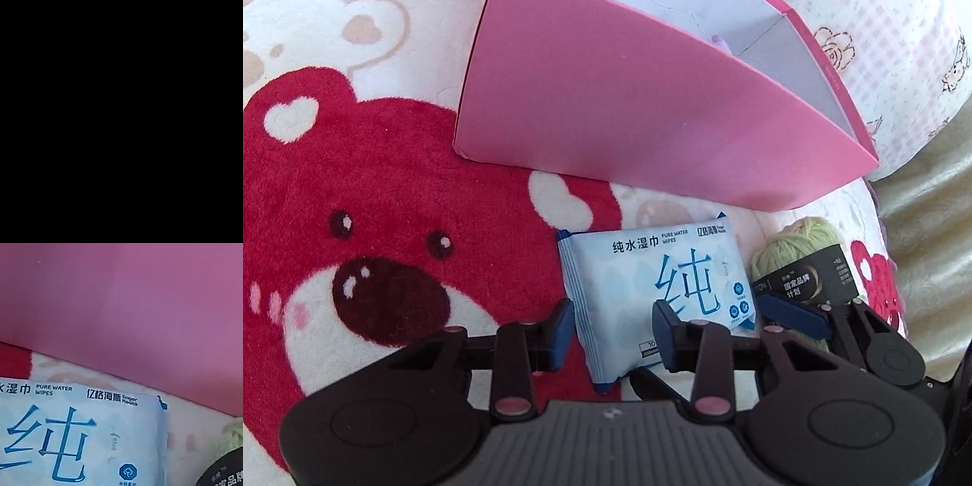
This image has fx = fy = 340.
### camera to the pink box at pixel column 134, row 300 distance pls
170 millimetres from the camera.

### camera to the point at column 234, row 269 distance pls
146 millimetres from the camera.

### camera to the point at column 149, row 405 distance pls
182 millimetres from the camera.

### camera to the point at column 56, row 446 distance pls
154 millimetres from the camera.

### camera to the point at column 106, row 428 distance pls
165 millimetres from the camera.

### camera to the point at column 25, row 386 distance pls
175 millimetres from the camera.

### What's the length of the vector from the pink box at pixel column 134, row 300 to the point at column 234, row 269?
It comes to 53 millimetres.

